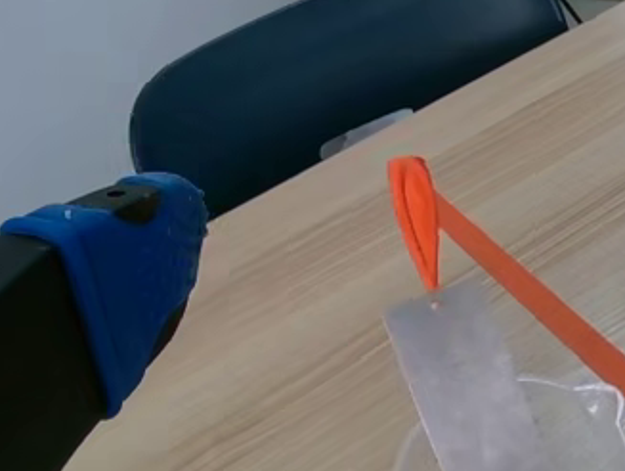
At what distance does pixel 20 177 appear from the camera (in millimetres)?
1270

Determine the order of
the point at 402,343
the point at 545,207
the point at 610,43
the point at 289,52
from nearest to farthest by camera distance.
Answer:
1. the point at 402,343
2. the point at 545,207
3. the point at 610,43
4. the point at 289,52

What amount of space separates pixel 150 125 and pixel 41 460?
24.27 inches

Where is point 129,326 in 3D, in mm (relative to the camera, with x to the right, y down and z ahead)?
(-25, 12, 107)

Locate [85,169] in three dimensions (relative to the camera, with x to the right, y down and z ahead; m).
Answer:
(-0.383, -0.114, 1.345)

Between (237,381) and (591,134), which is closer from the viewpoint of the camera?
(237,381)

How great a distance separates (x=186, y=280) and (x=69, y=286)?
1.03 inches

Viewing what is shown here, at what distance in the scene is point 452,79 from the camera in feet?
2.413

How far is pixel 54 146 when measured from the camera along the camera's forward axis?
4.272 feet

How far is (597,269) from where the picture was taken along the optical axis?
0.447 meters

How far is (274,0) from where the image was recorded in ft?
5.420

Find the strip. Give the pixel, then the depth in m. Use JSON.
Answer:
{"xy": [480, 437], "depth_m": 0.302}

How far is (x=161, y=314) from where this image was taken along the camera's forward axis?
0.115 m

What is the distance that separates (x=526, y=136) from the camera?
0.570m

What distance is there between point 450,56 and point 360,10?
9.6cm

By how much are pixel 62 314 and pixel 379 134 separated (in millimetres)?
558

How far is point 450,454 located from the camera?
11.91 inches

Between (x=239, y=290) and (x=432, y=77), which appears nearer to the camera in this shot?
(x=239, y=290)
